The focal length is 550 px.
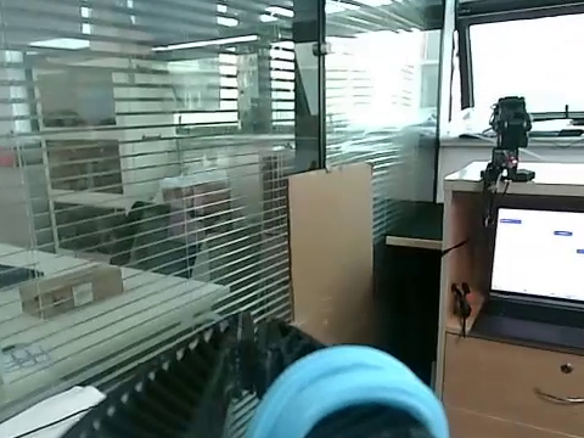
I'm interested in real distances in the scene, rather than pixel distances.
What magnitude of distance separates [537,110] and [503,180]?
1.075 metres

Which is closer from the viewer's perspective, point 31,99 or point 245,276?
point 31,99

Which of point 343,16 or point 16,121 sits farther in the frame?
point 343,16

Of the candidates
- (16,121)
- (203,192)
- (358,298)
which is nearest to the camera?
(16,121)

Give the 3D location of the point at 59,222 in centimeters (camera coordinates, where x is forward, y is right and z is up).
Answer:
(80.9, -34.8, -0.4)

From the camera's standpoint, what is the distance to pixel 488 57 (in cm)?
207.4

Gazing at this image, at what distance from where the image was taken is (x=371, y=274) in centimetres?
163.9

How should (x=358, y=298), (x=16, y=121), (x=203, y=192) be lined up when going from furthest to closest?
(x=358, y=298), (x=203, y=192), (x=16, y=121)

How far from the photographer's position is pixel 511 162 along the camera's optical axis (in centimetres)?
112.0

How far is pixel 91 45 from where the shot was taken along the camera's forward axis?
836mm

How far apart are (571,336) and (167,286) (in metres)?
0.825

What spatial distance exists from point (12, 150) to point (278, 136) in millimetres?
621

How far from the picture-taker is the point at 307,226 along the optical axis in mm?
1328

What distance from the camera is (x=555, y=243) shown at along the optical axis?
1.284m

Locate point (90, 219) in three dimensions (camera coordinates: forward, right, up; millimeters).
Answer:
(860, -319, -1)

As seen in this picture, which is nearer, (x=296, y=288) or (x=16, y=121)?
(x=16, y=121)

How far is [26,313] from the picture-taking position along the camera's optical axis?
77.2 centimetres

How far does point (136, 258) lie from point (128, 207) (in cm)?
9.2

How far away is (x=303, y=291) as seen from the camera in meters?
1.336

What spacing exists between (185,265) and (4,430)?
0.411m

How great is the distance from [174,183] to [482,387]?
781 mm

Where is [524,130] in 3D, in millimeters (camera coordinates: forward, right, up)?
(1114, 457, 173)

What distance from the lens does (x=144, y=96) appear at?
0.929 meters
